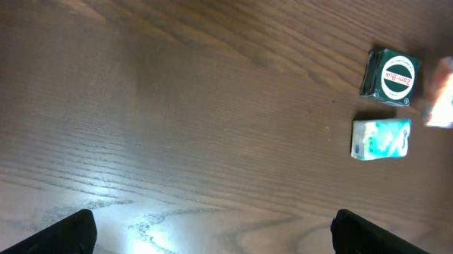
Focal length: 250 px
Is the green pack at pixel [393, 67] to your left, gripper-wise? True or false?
false
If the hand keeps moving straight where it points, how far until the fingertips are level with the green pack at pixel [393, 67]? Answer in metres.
0.252
